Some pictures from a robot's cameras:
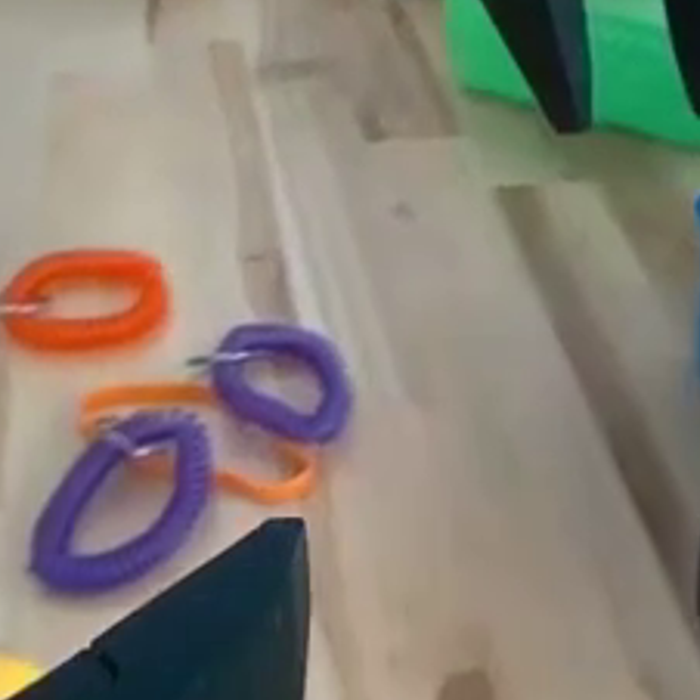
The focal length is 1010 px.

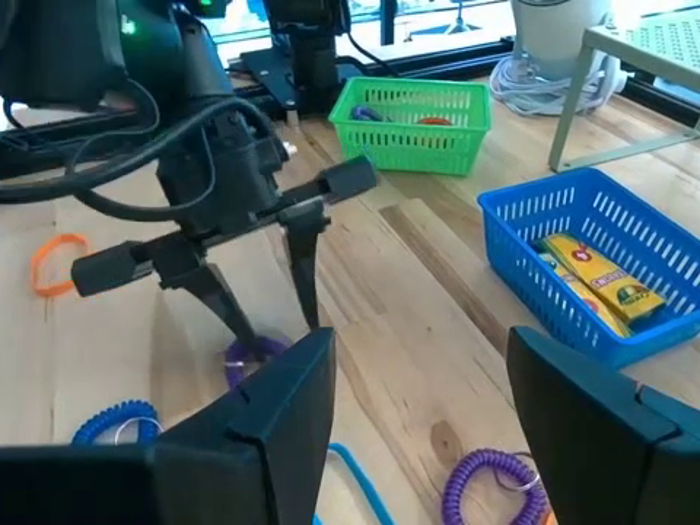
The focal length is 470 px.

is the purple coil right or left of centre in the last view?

Right

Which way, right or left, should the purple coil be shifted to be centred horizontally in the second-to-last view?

Right

